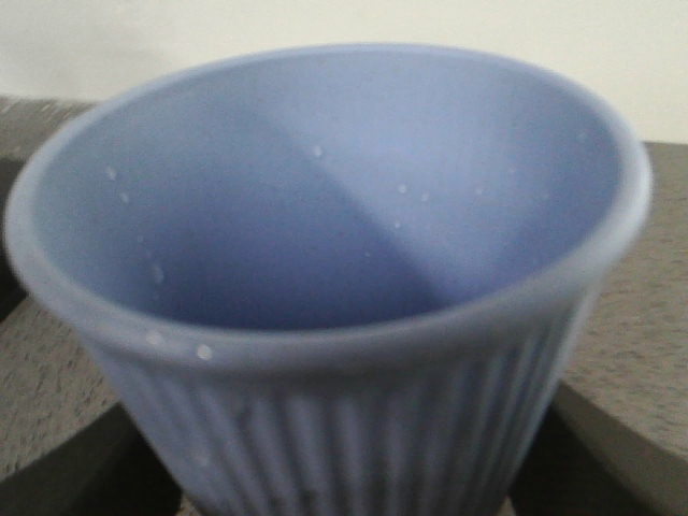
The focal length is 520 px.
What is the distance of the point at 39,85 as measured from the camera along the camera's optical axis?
0.47m

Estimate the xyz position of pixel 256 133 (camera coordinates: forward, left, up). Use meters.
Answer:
(0.107, 0.019, 0.023)

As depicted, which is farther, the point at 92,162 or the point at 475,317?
the point at 92,162

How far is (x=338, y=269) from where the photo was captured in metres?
0.13

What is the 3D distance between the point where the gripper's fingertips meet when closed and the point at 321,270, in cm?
2.9

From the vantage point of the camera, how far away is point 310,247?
12.3cm

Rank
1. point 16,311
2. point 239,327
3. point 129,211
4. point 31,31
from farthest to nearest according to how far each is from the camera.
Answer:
point 31,31 > point 16,311 > point 239,327 > point 129,211

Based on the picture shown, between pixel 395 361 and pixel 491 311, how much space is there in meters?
0.01

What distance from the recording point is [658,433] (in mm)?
208

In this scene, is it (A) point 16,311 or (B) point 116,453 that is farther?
(A) point 16,311

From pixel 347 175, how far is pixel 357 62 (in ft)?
0.08

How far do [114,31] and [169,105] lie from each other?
37.9cm

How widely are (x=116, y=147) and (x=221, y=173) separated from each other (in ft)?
0.07

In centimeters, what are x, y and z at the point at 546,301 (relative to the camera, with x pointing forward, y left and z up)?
(5.1, -1.9, -0.5)

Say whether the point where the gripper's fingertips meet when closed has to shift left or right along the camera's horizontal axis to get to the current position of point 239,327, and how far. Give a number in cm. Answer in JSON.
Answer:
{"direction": "left", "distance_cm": 2.6}

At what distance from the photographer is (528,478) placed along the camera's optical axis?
0.09 meters

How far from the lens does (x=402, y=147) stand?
0.355 ft

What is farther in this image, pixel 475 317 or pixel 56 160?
pixel 56 160

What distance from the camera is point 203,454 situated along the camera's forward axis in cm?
6.1

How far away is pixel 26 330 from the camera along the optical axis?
273mm

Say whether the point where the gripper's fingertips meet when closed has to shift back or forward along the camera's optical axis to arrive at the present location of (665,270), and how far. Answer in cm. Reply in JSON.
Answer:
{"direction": "forward", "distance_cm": 15.5}

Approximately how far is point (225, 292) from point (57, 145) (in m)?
0.05

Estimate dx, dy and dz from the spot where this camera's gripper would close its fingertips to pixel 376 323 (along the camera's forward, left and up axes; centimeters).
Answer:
(1.5, -0.7, 1.3)

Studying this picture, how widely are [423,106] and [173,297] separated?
6.1cm

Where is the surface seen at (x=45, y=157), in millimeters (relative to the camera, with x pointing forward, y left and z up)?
(77, 44, 13)

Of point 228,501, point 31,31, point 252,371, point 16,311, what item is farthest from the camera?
point 31,31

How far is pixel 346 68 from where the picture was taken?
0.10m
